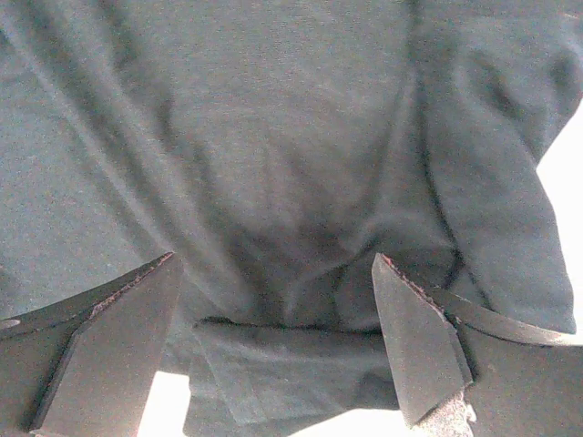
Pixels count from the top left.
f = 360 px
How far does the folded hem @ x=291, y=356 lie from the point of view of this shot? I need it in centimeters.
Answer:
About 22.7 centimeters from the camera.
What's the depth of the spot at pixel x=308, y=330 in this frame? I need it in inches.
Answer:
About 8.7 inches.
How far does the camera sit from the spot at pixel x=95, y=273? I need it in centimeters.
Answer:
That's 22.9 centimeters.
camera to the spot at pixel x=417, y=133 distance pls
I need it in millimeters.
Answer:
About 182 millimeters.
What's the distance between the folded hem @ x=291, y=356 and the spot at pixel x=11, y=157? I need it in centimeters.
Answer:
About 20.8 centimeters, straight-line.
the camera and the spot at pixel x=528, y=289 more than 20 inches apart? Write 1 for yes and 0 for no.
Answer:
0
